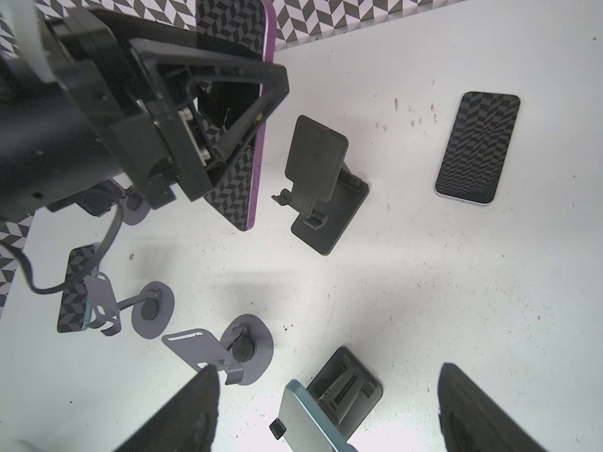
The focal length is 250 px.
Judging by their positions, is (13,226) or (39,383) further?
(13,226)

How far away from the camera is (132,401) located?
0.394 m

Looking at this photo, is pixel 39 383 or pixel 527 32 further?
pixel 39 383

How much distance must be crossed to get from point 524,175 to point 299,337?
0.346m

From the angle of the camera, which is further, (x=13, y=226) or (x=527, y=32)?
(x=13, y=226)

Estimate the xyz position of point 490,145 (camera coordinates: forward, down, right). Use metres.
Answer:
(0.321, -0.098, 0.247)

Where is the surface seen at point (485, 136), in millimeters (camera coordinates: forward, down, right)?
(327, -110, 244)

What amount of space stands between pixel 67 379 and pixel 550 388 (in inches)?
27.46

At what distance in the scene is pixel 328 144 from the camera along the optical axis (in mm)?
259

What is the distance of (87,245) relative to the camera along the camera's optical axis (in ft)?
1.694

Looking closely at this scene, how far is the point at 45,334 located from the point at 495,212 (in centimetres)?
78.0

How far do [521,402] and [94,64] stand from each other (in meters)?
0.409

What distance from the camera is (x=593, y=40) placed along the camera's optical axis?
32.5cm

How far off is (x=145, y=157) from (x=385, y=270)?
0.286 m

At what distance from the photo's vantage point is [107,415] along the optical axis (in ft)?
1.319

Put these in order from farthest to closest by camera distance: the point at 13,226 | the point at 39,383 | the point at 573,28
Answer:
the point at 13,226, the point at 39,383, the point at 573,28

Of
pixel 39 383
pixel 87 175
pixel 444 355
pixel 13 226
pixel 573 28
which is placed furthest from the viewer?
pixel 13 226

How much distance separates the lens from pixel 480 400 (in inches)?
2.62

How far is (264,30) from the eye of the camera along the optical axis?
14.7cm

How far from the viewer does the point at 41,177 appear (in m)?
0.119

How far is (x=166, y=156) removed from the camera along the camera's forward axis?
13.0 cm

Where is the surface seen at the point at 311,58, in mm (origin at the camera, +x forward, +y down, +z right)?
(472, -286, 21)

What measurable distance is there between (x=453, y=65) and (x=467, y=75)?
28 mm
